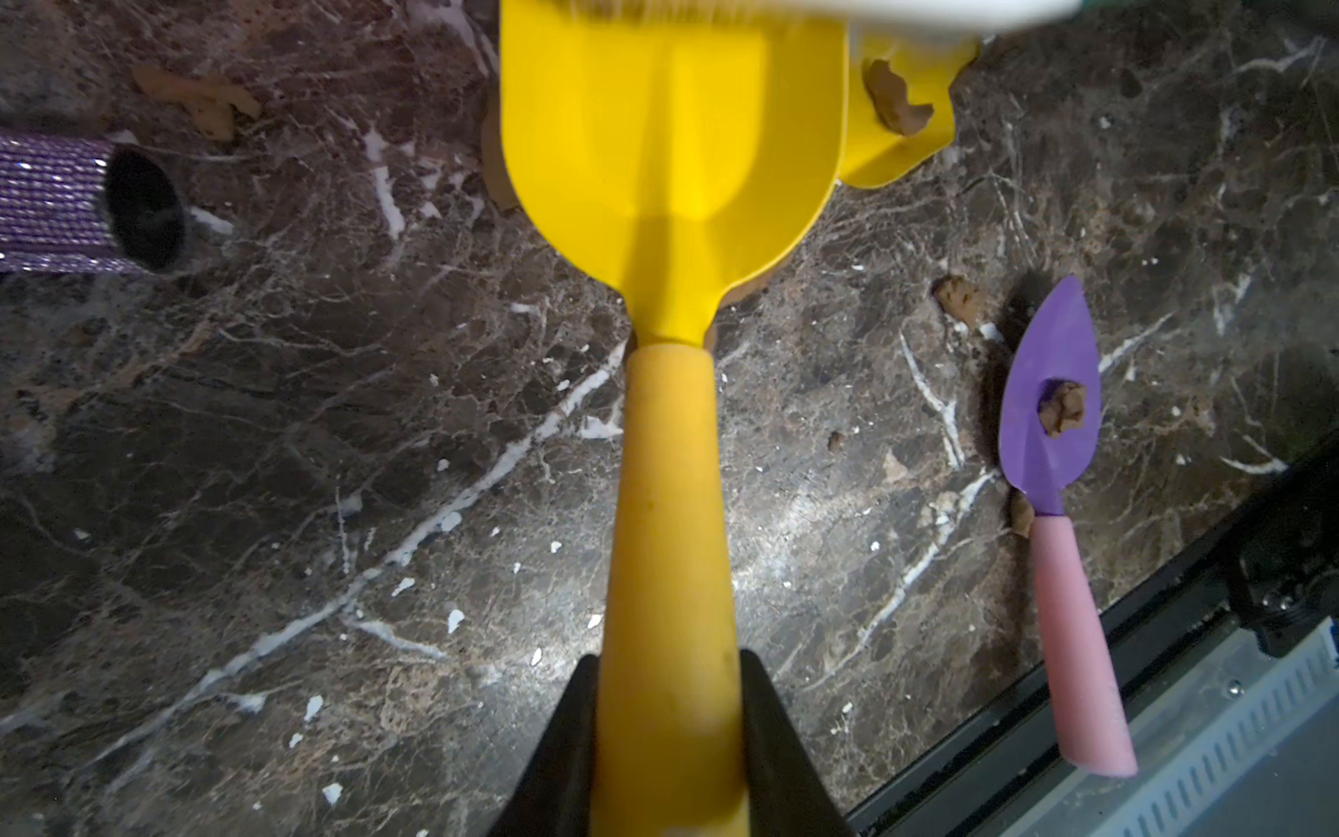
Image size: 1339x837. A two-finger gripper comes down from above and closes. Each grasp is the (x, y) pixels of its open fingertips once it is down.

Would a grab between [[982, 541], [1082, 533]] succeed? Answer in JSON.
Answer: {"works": true}

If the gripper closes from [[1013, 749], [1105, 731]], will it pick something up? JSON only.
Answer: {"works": false, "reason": "off_balance"}

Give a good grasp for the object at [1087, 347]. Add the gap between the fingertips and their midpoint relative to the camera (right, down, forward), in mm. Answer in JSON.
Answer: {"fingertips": [[986, 529], [1075, 518]], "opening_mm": 58, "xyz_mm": [192, 56, 239]}

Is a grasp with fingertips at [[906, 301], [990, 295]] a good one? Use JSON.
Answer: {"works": false, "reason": "slips"}

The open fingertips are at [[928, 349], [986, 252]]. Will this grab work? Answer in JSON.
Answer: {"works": true}

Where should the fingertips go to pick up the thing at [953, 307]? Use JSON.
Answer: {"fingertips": [[946, 255], [967, 352]]}

